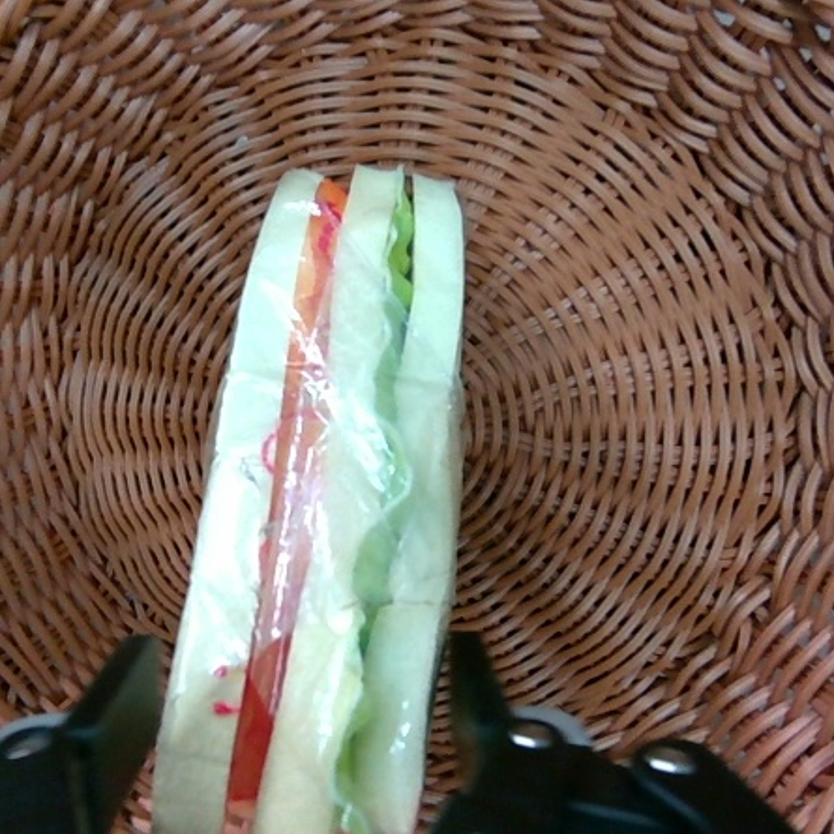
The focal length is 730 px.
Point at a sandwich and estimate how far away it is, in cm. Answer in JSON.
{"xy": [295, 726], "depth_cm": 12.4}
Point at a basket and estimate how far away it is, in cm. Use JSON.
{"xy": [686, 126], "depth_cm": 18.5}
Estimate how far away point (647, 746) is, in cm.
10.7
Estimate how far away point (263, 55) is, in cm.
20.8
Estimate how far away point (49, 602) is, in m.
0.236
